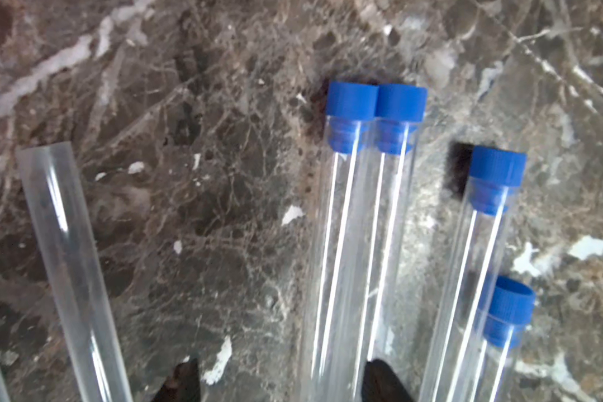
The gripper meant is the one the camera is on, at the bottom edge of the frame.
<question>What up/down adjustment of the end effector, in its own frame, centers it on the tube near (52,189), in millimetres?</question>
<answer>up by 25</answer>
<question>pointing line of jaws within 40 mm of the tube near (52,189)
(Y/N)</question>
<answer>N</answer>
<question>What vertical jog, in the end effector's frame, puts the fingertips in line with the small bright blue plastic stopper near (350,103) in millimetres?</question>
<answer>up by 53</answer>
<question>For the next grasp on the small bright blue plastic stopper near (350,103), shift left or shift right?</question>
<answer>right</answer>
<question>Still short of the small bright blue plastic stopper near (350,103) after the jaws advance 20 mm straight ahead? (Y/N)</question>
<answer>Y</answer>
